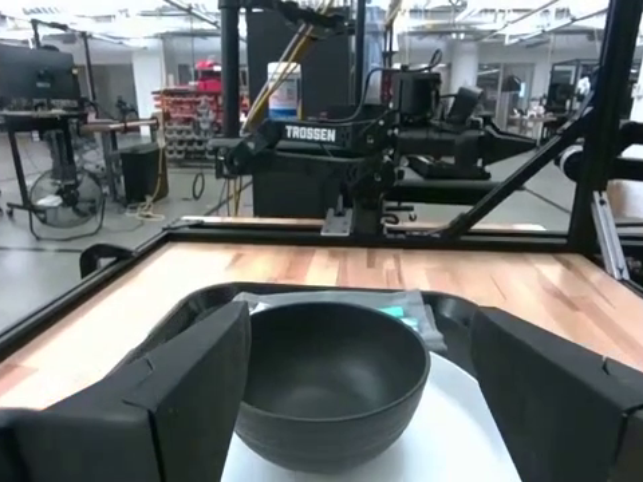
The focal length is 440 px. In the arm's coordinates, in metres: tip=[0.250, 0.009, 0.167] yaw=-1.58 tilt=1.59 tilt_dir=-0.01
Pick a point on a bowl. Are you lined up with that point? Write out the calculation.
Bowl: pixel (339, 359)
Spot straight below the gripper: below the picture
Gap right in the picture: about 0.003 m
Gap up in the picture: about 0.203 m
Picture right, in the arm's axes = (cos(yaw), sin(yaw)) = (cos(-1.58), sin(-1.58)) = (-0.009, -1.000)
Picture up, in the arm's axes = (-sin(yaw), cos(yaw)) = (1.000, -0.009)
Move = gap right * picture right + gap up * picture up = 0.003 * (-0.009, -1.000) + 0.203 * (1.000, -0.009) = (0.203, -0.005) m
Target = tip + move = (0.250, 0.009) + (0.203, -0.005) = (0.453, 0.004) m
Length of the move = sqrt(0.203^2 + (-0.005)^2) = 0.203 m
Lined up (within 0.02 m)? 0.203 >= 0.02, so no
